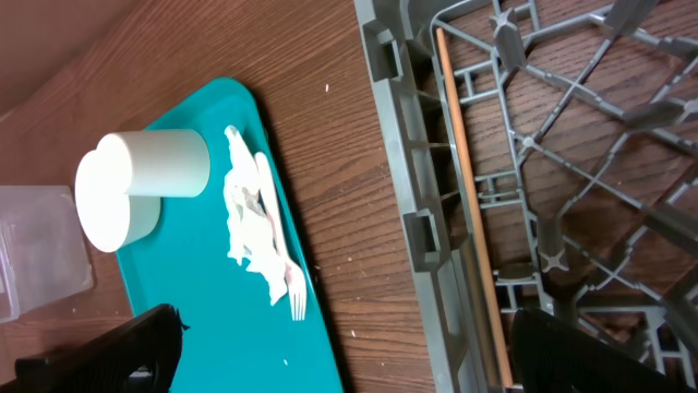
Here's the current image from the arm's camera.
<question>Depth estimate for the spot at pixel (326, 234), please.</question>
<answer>32 centimeters</answer>
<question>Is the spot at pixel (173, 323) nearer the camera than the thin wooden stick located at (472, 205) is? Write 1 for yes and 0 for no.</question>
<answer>1</answer>
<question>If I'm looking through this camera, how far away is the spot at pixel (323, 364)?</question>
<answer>33 centimeters</answer>
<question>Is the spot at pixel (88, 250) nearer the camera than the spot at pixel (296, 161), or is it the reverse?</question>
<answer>the spot at pixel (296, 161)</answer>
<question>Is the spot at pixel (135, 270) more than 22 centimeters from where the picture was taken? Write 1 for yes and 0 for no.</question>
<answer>1</answer>
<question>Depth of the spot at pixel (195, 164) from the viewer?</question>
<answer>36 centimeters</answer>
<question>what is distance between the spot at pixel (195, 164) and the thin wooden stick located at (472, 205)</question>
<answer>27 centimeters</answer>
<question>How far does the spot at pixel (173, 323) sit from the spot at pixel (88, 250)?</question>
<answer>56 centimeters</answer>
